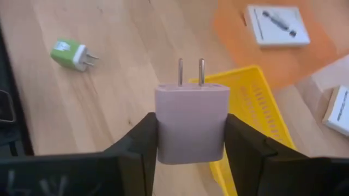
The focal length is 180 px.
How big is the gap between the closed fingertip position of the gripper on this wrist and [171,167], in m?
0.159

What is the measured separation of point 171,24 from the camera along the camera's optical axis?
315mm

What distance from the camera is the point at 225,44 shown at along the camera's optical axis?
32.3 cm

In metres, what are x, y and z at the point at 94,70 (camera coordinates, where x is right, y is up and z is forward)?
(-0.120, 0.041, 0.268)

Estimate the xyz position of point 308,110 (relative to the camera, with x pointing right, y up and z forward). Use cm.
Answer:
(24.2, -2.2, 31.6)

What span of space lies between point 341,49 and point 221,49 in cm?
26.3

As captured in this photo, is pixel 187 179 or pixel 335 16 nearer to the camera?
pixel 187 179

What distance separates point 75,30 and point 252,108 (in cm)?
30.7

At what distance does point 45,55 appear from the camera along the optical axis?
0.862 ft

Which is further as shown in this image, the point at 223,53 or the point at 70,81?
the point at 223,53

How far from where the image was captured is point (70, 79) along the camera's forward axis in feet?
0.848

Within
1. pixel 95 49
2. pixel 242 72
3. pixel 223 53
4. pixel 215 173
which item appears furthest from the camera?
pixel 223 53

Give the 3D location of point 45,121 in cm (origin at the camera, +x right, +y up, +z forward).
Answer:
(-17.3, -3.2, 23.7)

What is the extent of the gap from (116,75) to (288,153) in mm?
250

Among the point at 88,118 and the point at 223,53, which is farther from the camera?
the point at 223,53

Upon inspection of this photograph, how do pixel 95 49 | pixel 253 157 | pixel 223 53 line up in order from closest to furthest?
pixel 253 157
pixel 95 49
pixel 223 53

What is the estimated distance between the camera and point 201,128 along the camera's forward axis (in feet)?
0.312

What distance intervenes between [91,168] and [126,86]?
239mm

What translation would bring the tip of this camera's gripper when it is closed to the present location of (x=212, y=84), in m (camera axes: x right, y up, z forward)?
(0.014, 0.027, 0.004)

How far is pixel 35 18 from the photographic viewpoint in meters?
0.276

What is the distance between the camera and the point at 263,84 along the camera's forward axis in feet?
0.825

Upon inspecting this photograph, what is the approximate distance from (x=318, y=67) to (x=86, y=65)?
42.4 cm

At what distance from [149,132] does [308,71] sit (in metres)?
0.382

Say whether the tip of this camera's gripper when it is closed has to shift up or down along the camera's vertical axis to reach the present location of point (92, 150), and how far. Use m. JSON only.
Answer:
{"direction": "down", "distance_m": 0.051}

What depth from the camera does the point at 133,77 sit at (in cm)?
27.5

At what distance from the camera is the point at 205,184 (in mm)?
248

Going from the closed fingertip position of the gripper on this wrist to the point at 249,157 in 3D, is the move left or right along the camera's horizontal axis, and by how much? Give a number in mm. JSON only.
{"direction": "right", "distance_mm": 23}
